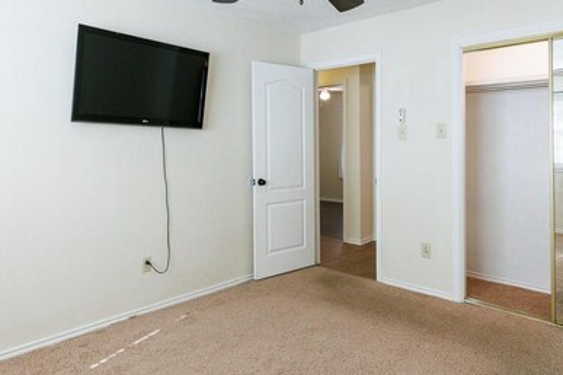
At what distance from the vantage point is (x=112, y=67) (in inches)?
108

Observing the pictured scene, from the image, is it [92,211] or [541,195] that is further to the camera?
[541,195]

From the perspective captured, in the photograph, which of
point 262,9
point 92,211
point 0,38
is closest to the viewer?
point 0,38

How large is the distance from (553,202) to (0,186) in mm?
3658

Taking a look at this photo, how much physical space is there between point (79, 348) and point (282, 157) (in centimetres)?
227

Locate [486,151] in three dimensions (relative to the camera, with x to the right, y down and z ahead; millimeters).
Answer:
(1884, -340, 3804)

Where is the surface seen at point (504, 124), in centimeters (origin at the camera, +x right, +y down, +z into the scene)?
(198, -57, 366)

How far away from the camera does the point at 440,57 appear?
3.30 meters

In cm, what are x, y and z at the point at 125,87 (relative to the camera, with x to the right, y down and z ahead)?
(-109, -70, 284)

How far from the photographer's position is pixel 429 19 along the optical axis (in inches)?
131

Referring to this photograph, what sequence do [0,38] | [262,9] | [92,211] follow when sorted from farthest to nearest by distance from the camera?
1. [262,9]
2. [92,211]
3. [0,38]

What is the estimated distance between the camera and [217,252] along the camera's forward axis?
146 inches

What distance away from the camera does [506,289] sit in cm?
368

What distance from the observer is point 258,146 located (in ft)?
12.6

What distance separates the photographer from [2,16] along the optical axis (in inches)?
93.0

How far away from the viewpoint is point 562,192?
299 centimetres

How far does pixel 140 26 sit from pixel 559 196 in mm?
3291

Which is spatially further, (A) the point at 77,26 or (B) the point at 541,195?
(B) the point at 541,195

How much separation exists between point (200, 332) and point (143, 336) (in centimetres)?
37

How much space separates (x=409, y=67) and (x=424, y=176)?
3.08 feet

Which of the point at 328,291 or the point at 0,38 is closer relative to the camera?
the point at 0,38

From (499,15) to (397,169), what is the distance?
4.70ft

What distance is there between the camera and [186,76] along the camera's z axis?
319cm
